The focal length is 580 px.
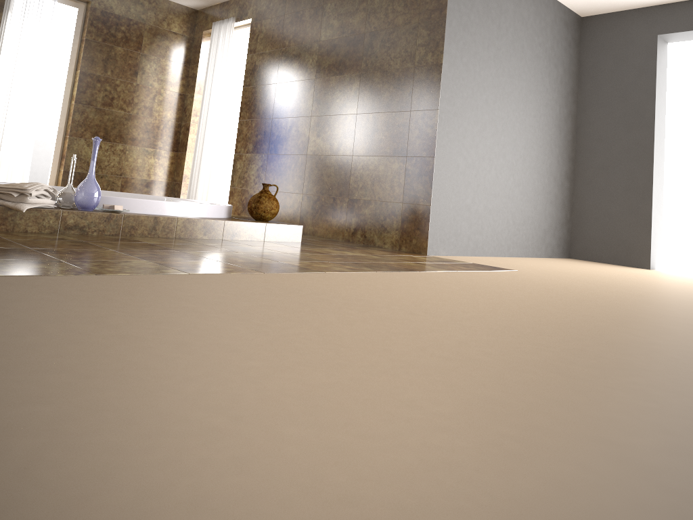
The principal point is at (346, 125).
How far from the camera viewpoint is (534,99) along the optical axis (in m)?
5.39

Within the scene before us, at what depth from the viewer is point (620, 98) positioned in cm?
573

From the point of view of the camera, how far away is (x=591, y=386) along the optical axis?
1.15 meters

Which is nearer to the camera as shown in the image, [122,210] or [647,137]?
[122,210]

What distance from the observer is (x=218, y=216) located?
13.2 feet

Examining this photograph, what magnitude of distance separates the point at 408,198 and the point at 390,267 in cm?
137

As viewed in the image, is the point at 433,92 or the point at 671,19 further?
the point at 671,19

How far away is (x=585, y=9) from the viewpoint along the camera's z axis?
19.5 ft

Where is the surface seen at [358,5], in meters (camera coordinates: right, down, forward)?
(0.11, -1.07, 5.19)

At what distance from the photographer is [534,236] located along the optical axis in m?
5.33

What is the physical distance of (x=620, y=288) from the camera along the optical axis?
3258mm

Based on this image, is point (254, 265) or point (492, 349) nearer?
point (492, 349)

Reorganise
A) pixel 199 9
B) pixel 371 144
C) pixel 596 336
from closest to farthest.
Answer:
pixel 596 336, pixel 371 144, pixel 199 9

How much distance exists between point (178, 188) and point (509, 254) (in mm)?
3880

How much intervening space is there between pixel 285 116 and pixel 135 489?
5104 millimetres

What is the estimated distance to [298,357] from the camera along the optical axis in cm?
114

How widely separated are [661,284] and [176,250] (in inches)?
120

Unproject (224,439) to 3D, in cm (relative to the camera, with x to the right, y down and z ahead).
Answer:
(-15, 39, 73)

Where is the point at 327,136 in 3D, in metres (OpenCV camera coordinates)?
(-0.16, 0.10, 5.18)

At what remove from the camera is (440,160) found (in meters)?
4.36

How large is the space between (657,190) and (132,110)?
18.1ft

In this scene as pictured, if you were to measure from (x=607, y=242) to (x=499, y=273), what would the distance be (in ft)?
8.93

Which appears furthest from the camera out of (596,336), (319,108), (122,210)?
(319,108)
